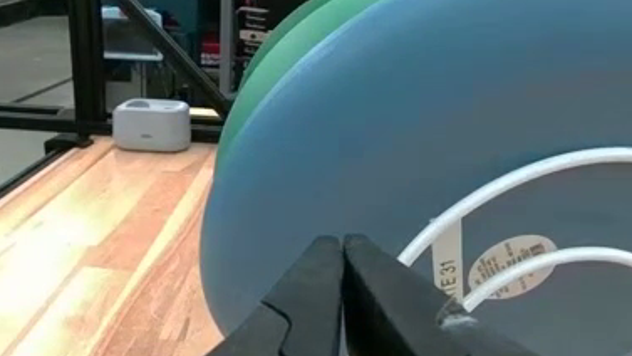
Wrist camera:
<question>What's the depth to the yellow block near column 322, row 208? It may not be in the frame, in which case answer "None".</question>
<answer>None</answer>
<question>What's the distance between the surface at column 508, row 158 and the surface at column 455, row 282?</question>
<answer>1.7 inches.</answer>
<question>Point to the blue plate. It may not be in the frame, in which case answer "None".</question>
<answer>column 470, row 74</answer>
